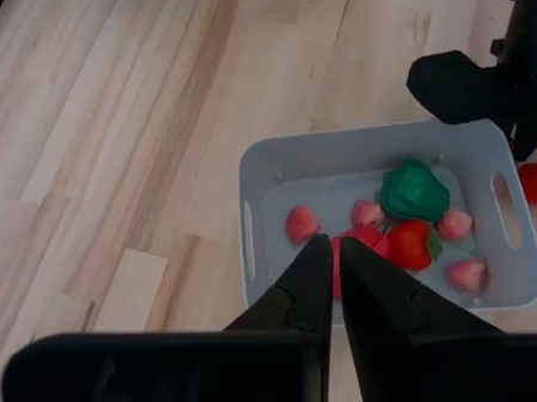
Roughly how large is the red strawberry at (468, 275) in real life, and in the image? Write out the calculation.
Physical size ≈ 3.4 cm
Edges: (446, 275), (488, 275)
Apparent size = 488 - 446 = 42 px
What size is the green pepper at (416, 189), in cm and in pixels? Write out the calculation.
Physical size ≈ 5.5 cm
Edges: (383, 185), (450, 194)
Apparent size = √((450 - 383)² + (194 - 185)²) = 68 px
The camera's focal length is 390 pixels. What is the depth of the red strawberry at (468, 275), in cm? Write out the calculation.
Depth = focal length × physical size / apparent size = 390 × 3.4 / 42 = 31.6 cm
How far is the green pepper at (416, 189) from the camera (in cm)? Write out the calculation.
Depth = focal length × physical size / apparent size = 390 × 5.5 / 68 = 31.5 cm
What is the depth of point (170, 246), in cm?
34.7
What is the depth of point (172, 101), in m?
0.395
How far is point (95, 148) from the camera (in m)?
0.381
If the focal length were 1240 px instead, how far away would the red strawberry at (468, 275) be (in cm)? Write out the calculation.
Depth = focal length × physical size / apparent size = 1240 × 3.4 / 42 = 100.4 cm
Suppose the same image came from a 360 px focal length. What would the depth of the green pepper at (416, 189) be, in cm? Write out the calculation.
Depth = focal length × physical size / apparent size = 360 × 5.5 / 68 = 29.1 cm
